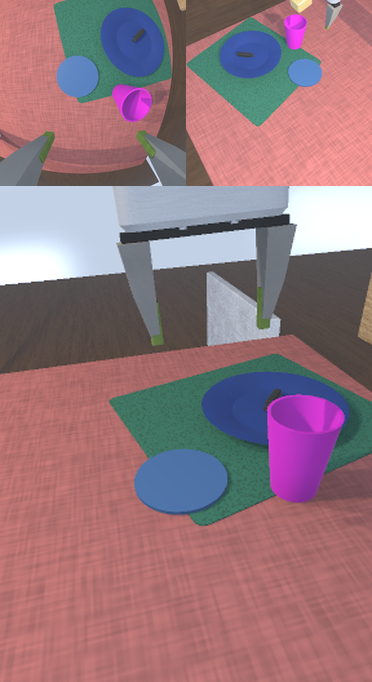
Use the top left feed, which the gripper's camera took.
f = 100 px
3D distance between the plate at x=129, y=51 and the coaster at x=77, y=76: 145 mm.
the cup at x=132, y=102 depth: 222 mm.
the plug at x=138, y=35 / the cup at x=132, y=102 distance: 170 mm.
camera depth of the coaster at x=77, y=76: 226 mm.
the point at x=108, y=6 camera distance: 185 mm.
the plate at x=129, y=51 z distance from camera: 220 mm.
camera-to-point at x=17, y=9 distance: 153 mm.
